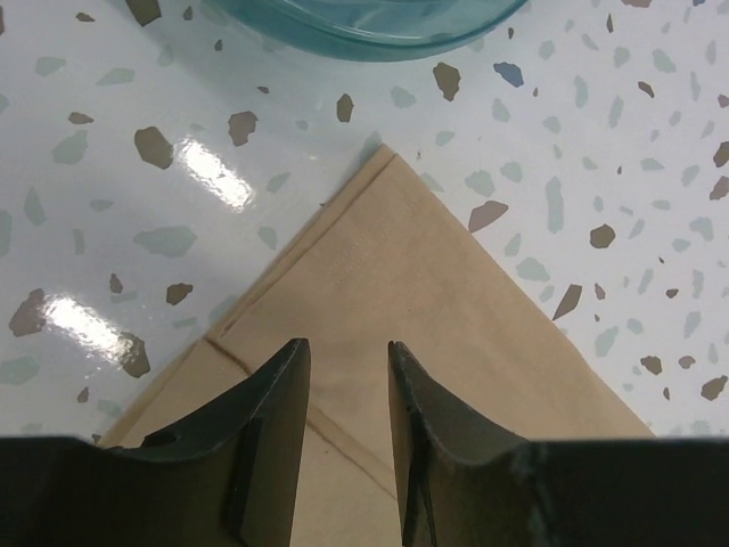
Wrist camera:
Along where the gripper points, the separation between its tips and the tan cloth at [383, 268] is 7cm.
The tan cloth at [383, 268] is positioned to the gripper's right.
